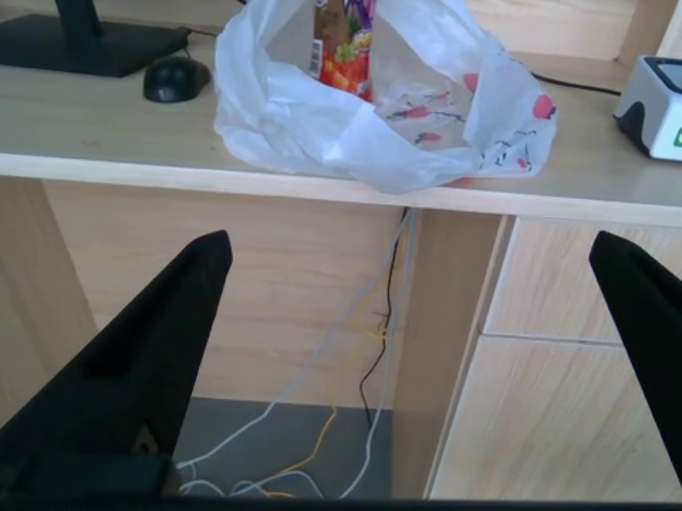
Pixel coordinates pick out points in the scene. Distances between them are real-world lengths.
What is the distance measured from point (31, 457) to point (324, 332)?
1.062 metres

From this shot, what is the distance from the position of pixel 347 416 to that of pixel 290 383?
6.78 inches

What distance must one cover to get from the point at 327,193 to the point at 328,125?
0.300 feet

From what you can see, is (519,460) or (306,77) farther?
(519,460)

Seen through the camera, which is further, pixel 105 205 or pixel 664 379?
pixel 105 205

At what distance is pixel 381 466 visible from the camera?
114.2cm

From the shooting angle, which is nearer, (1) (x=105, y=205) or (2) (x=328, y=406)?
(1) (x=105, y=205)

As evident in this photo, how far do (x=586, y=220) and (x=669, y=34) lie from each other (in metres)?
0.454

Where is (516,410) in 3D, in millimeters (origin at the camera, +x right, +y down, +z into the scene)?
(192, 171, 497)

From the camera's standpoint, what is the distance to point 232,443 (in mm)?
1197

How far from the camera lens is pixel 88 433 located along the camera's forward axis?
0.072m

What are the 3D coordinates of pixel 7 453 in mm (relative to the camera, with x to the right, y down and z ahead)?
(-45, 27, 67)

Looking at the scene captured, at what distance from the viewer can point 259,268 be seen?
3.355 ft

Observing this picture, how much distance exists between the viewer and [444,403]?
1.801 ft

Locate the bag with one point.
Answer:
[381,98]

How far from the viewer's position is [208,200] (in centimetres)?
93.8

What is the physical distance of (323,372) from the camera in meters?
1.198

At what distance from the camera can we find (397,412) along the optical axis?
1.060 m
